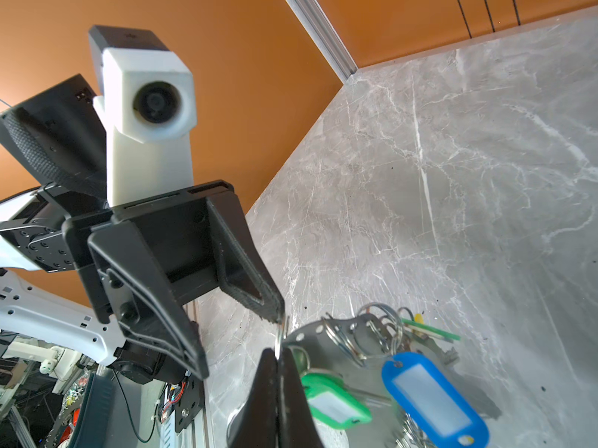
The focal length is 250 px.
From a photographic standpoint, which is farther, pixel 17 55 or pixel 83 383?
pixel 83 383

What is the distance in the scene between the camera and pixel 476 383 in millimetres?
219

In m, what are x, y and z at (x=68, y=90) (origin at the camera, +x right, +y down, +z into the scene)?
(-0.153, -0.083, 0.151)

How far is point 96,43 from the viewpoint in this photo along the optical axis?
0.10 m

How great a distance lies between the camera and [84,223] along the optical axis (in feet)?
0.41

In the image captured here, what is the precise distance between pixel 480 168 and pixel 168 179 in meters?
0.33

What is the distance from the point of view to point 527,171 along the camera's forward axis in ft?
0.91

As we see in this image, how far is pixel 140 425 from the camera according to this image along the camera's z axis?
502 millimetres

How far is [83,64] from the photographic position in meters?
0.49

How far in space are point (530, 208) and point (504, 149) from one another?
0.08 m

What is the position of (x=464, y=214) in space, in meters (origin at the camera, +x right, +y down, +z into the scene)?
(0.180, -0.011, 0.295)

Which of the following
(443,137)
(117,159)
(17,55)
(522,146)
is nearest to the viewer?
(117,159)

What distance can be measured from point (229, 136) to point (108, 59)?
614 millimetres

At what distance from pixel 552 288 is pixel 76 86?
381 mm

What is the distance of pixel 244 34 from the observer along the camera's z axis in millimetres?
612

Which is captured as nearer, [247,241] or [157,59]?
[157,59]

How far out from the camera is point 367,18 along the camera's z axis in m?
0.58

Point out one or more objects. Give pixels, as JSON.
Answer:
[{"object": "blue tag", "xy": [431, 396]}]
